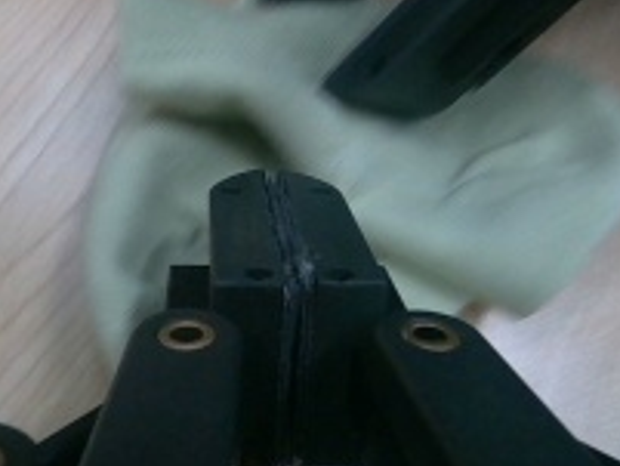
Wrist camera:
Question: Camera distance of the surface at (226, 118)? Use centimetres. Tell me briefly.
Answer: The camera is separated from the surface at (226, 118) by 11.3 cm.

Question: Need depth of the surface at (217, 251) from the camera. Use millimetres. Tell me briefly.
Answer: The surface at (217, 251) appears at a camera distance of 80 mm.

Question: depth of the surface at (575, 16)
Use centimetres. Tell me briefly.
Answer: In camera coordinates, the surface at (575, 16) has a depth of 17.3 cm.

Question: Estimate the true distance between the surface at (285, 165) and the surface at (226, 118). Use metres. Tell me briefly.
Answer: As the crow flies, the surface at (285, 165) to the surface at (226, 118) is 0.013 m.

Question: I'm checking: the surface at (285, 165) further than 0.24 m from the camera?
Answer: Nope.

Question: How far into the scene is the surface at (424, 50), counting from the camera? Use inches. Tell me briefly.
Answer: The surface at (424, 50) sits 4.0 in from the camera.

